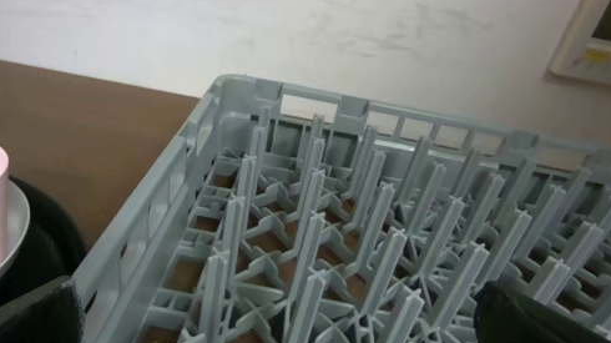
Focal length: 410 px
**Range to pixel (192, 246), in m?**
0.326 metres

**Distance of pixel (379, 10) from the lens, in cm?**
54.6 centimetres

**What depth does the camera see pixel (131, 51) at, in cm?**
58.0 centimetres

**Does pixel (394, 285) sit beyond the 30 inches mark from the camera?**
No

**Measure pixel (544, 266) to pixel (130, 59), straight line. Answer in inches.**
22.6 inches

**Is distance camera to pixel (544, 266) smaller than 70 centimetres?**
Yes

